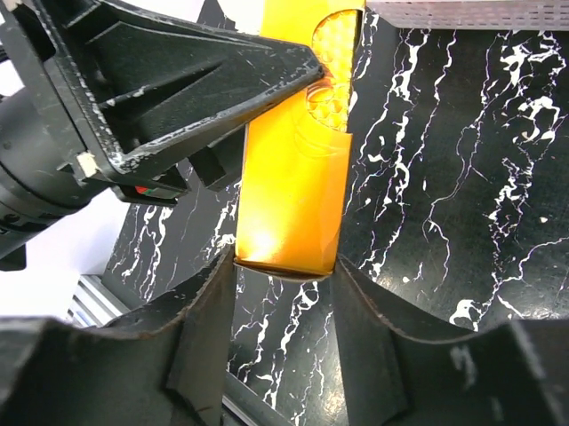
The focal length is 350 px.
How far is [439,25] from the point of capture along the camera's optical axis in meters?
0.35

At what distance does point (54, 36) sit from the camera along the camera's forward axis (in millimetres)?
119

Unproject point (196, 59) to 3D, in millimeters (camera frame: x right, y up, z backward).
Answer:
(-34, 59, -130)

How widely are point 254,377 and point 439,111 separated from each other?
14.25 inches

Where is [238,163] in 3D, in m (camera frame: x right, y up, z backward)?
(-0.026, 0.028, -0.183)

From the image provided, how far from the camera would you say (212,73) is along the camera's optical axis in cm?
12.9

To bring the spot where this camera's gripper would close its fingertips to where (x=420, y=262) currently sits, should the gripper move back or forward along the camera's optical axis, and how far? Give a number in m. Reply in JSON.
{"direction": "forward", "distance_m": 0.186}

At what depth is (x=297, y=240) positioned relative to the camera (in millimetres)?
131

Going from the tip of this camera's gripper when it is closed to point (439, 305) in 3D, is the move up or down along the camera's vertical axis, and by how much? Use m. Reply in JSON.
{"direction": "down", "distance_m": 0.063}

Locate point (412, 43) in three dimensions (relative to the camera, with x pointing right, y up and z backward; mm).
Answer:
(136, 190, -377)

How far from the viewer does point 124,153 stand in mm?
119

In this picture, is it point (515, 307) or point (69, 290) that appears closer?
point (515, 307)

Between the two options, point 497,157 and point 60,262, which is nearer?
point 497,157

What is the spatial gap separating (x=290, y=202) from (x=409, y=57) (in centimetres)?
32.5

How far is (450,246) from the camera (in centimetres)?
32.4

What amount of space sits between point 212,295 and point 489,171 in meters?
0.31

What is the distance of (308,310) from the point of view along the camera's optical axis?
390 mm

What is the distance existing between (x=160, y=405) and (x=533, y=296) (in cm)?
31.6

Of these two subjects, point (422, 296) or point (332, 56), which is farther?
point (422, 296)

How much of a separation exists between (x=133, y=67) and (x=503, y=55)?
0.34m

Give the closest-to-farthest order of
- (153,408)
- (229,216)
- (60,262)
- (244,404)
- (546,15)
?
(153,408) → (546,15) → (244,404) → (229,216) → (60,262)

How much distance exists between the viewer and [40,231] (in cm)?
17.6

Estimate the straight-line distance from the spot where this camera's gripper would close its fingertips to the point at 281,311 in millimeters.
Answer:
276

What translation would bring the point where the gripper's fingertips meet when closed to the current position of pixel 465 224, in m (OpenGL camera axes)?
(0.166, 0.012, -0.171)

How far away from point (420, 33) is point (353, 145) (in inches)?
5.49

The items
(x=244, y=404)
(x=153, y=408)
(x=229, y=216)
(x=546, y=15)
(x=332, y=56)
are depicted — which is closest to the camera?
(x=153, y=408)

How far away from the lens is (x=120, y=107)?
0.408ft
